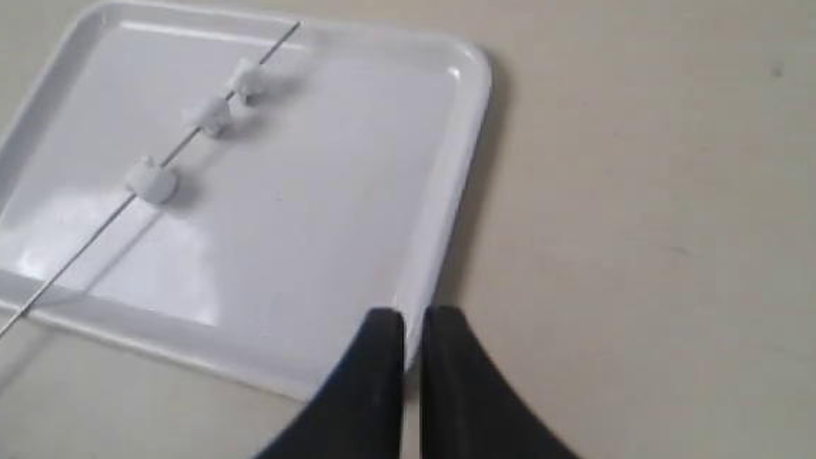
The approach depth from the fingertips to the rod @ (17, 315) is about 20 cm.
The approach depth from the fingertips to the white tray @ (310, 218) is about 21 cm.
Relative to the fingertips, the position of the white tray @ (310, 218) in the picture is higher.
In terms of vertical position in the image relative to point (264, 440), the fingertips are further up.
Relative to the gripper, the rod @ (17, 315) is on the left.
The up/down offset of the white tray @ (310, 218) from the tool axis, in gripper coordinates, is 7 cm down.
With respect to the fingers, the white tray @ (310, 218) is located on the left.
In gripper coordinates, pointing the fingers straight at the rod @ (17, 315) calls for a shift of 19 cm left and 11 cm down.
